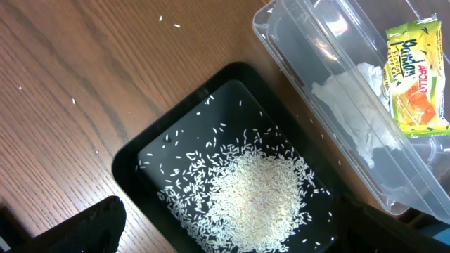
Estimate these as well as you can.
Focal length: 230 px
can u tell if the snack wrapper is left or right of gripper right
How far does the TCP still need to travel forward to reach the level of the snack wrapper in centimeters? 18.6
